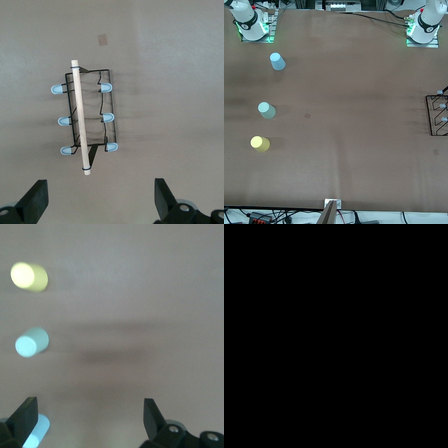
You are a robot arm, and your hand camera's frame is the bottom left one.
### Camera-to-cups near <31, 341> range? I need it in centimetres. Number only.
45.4

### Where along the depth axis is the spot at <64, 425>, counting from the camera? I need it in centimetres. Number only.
61.0

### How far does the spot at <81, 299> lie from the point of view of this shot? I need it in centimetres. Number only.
52.1

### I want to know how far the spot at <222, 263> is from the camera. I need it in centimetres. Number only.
52.2

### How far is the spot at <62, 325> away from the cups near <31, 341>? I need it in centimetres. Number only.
11.0

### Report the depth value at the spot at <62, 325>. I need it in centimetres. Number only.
53.4

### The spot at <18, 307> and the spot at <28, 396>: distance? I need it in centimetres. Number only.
28.8

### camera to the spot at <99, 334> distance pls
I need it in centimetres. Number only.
54.6

